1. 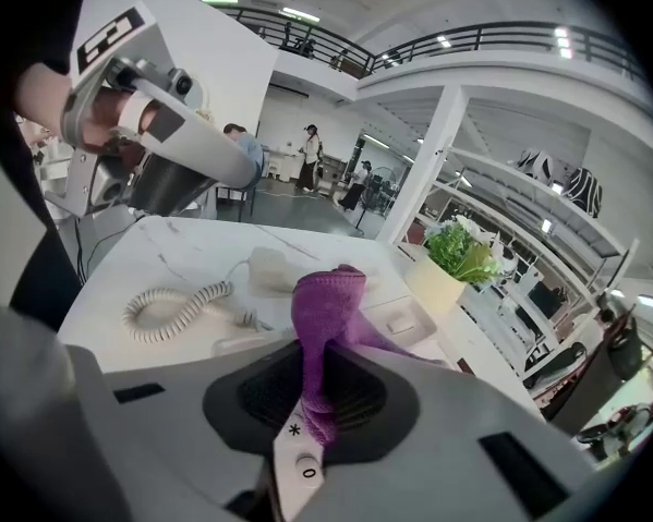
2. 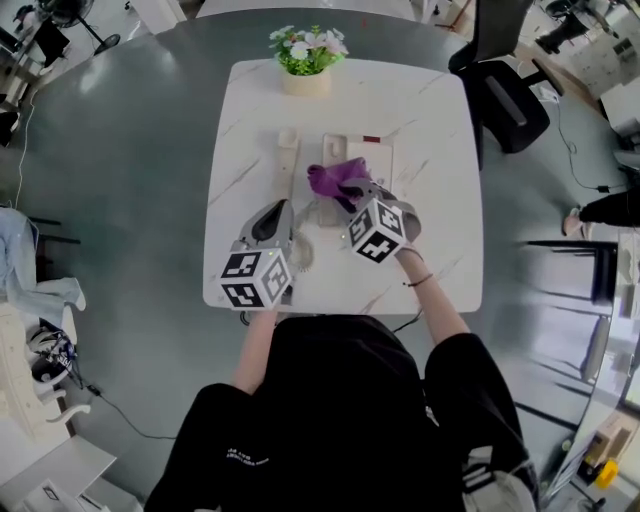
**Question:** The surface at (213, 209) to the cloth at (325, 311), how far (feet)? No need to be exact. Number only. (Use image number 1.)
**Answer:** 6

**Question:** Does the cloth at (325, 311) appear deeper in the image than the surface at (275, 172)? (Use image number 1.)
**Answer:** no

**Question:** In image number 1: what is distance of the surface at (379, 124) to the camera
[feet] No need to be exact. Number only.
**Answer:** 12

